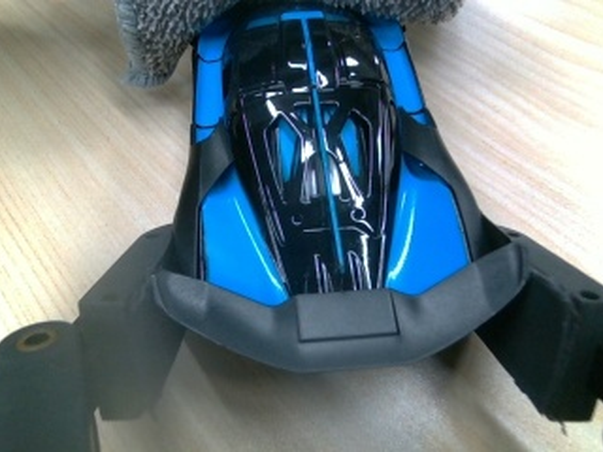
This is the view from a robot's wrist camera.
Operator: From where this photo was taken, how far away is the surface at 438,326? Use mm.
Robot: approx. 61 mm
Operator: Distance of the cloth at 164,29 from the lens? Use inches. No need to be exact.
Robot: approx. 4 in
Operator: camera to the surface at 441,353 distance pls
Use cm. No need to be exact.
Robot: approx. 10 cm
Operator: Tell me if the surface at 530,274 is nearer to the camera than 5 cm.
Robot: nope
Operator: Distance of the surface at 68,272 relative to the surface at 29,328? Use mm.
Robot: approx. 55 mm
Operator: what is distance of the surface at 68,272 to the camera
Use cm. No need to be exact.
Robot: approx. 11 cm
